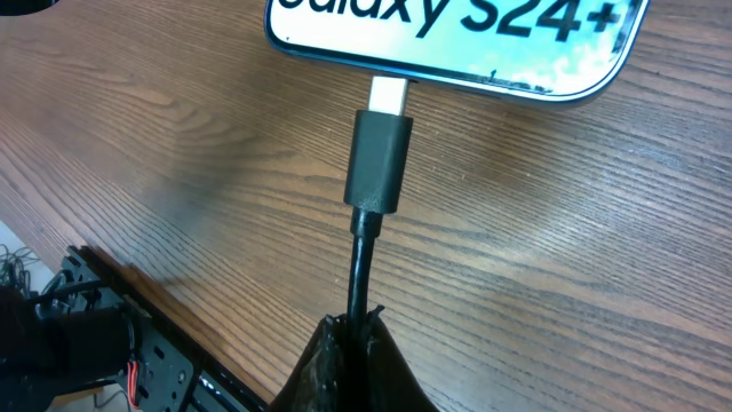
> Which is closer: the spot at (397, 164), the spot at (40, 84)? Answer in a sentence.
Comparing the spot at (397, 164) with the spot at (40, 84), the nearer to the camera is the spot at (397, 164).
> Estimate the camera's range to the spot at (68, 142). Measure in millimeters. Answer in a sentence.
The scene depth at the spot at (68, 142) is 506 millimetres.
> how far away is the spot at (643, 197) from the camera in this shot
Measure in millimeters. Answer in a sentence.
The spot at (643, 197) appears at a camera distance of 218 millimetres.
> distance camera the spot at (240, 21)
Measure in millimeters. Answer in a sentence.
The distance between the lens and the spot at (240, 21) is 384 millimetres.
> Please report the distance between the lens and the spot at (231, 161). Measure in millimeters. Answer in a sentence.
The camera is separated from the spot at (231, 161) by 364 millimetres.
